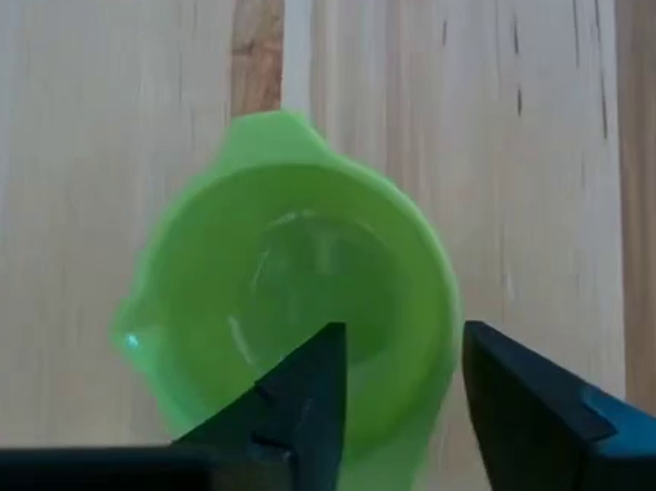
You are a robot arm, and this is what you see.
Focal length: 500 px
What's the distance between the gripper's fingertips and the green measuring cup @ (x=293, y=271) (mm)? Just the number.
34
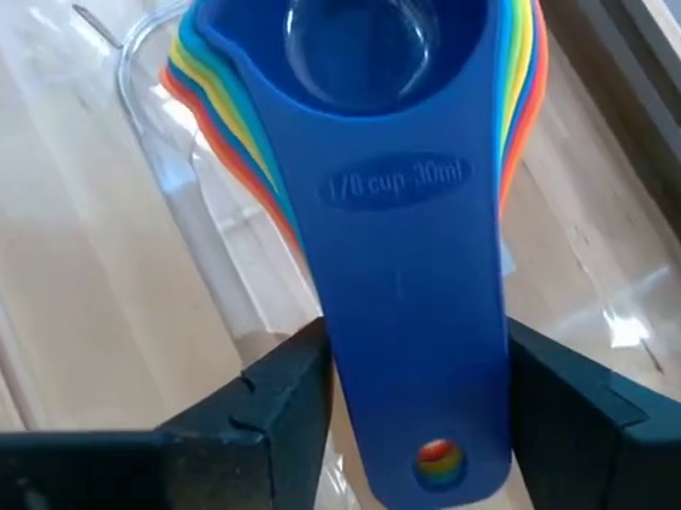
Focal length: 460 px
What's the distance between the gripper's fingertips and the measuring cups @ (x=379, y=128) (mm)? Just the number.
53
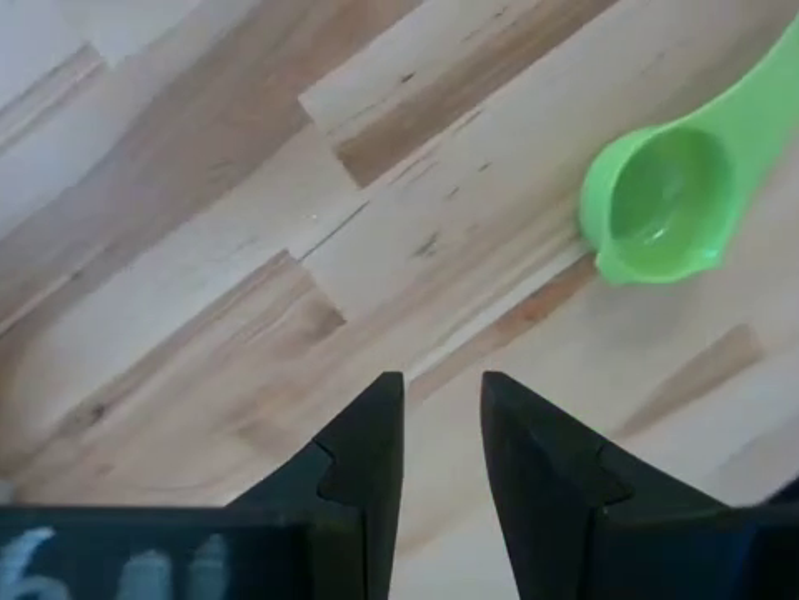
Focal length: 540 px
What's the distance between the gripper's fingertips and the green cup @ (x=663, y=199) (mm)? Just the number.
192
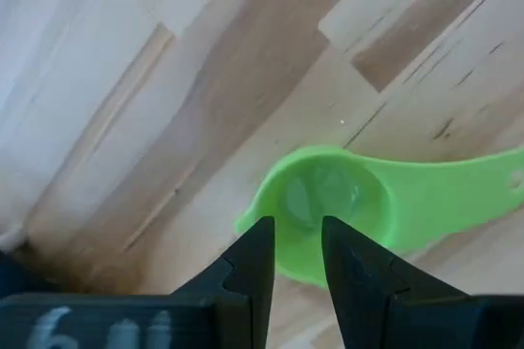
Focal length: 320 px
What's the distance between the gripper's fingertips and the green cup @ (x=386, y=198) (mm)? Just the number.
54
